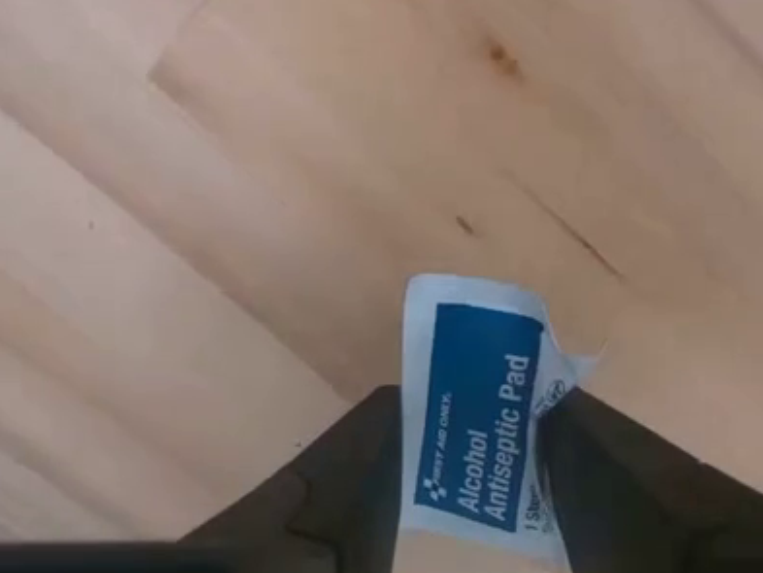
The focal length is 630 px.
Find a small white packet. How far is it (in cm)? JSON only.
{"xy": [488, 368], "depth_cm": 10.3}
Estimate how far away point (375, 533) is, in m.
0.073
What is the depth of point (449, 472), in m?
0.106
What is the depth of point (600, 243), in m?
0.121
